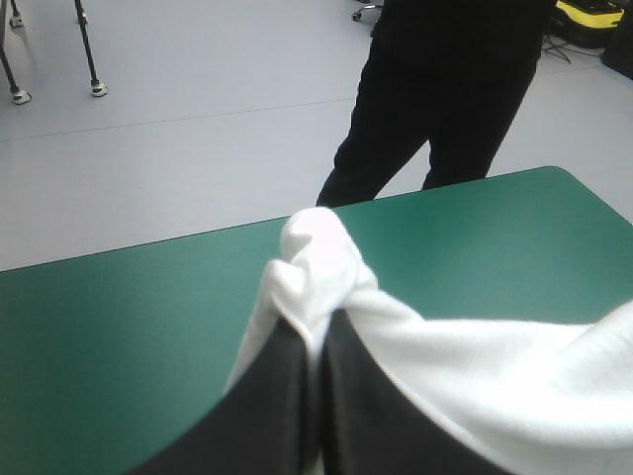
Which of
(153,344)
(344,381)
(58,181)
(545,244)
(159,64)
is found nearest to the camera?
(344,381)

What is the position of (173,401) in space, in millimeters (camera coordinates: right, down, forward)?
(-148, 201, 525)

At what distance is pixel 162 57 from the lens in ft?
8.875

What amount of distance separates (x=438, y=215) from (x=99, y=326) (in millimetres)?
515

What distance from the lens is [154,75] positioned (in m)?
2.561

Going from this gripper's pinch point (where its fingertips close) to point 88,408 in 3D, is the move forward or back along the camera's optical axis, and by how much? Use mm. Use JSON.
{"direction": "forward", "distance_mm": 393}

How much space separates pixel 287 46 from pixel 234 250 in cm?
248.2

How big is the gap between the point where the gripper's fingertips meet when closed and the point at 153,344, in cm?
50.6

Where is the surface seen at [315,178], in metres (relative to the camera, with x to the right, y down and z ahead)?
(0.011, -0.143, 2.019)

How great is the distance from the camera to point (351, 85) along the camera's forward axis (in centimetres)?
264.0

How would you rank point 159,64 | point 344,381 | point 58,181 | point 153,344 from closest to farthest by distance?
point 344,381
point 153,344
point 58,181
point 159,64

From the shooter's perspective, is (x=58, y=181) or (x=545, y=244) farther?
(x=58, y=181)

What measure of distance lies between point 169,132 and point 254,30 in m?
1.213

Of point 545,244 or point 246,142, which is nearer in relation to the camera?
point 545,244

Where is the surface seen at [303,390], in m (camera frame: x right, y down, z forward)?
(-0.002, 0.032, 0.088)

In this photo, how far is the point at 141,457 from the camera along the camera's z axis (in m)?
0.481

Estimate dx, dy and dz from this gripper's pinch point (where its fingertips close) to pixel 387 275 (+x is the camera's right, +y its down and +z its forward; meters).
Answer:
(0.103, 0.056, 0.562)

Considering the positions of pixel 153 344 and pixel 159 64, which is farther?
pixel 159 64

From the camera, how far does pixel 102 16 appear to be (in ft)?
9.940

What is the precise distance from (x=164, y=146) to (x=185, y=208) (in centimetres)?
41.1

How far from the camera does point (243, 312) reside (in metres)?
0.619

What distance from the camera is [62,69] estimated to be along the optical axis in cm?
256.3

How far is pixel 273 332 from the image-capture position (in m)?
0.100

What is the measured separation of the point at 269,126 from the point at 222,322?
5.800ft

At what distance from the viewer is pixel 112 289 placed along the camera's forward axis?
630 mm

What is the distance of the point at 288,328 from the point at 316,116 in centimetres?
233.2

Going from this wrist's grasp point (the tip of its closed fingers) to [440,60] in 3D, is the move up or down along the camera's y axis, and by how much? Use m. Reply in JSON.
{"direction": "up", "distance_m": 0.314}
